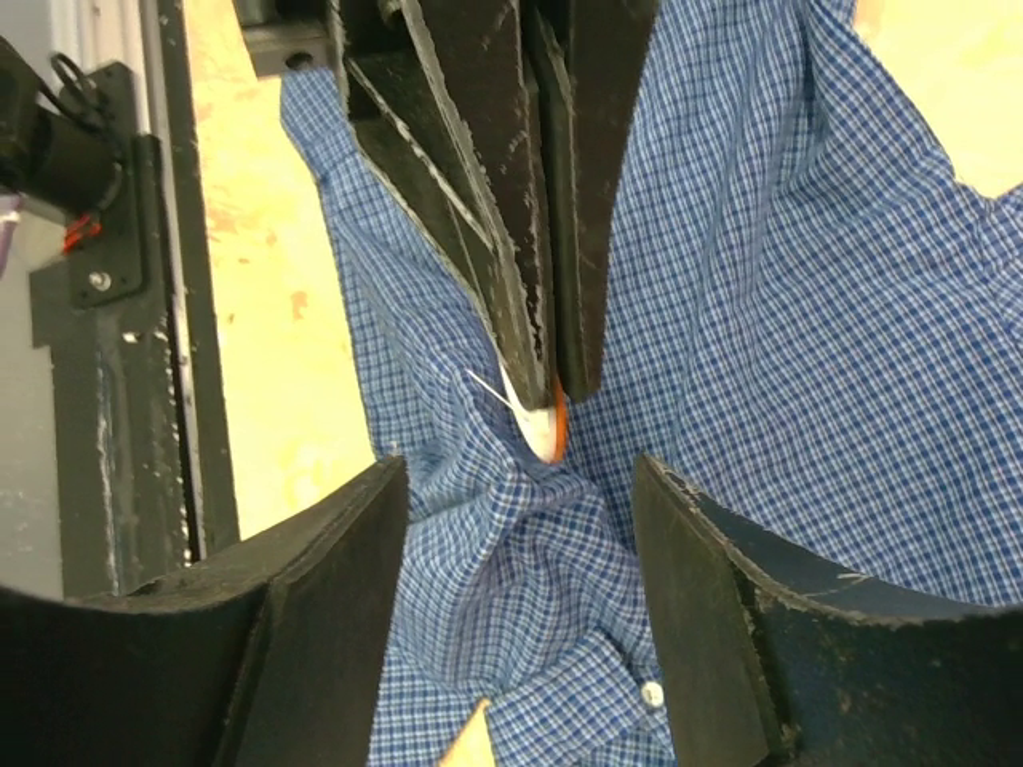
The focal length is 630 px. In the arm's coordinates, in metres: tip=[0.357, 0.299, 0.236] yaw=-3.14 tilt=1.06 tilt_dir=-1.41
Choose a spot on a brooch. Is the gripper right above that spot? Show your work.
Brooch: at (552, 433)
Where the gripper would land: (622, 484)
Offset right in the image ≈ 0.010 m (measured parallel to the ground, though from here the point appears left of the landing spot)
Offset up in the image ≈ 0.008 m
Image right, in the arm's axes = (cos(yaw), sin(yaw)) = (cos(-3.14), sin(-3.14)) = (-1.000, -0.002)
Image up, in the arm's axes = (-sin(yaw), cos(yaw)) = (0.002, -1.000)
Move = offset right · image right + offset up · image up = 0.010 · (-1.000, -0.002) + 0.008 · (0.002, -1.000) = (-0.010, -0.008) m
Target = tip + move = (0.357, 0.299) + (-0.010, -0.008) = (0.347, 0.291) m
Distance to move = √((-0.010)² + (-0.008)²) = 0.013 m
Lined up (within 0.02 m)? 0.013 < 0.02, so yes
